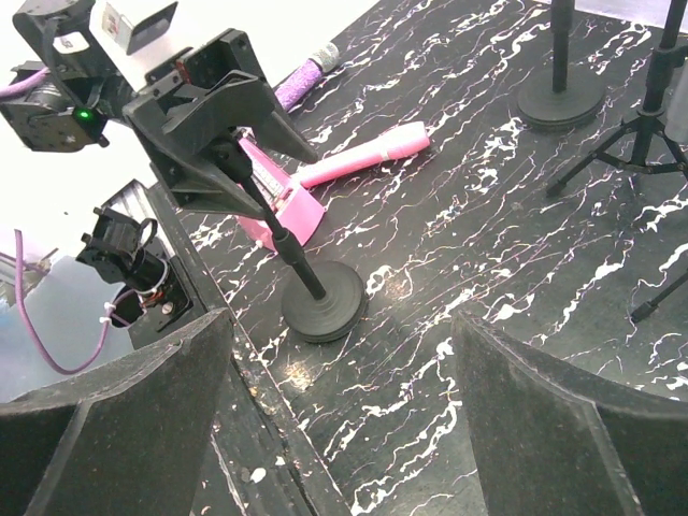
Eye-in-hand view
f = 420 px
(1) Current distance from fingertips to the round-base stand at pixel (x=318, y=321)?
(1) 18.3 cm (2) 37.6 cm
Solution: (2)
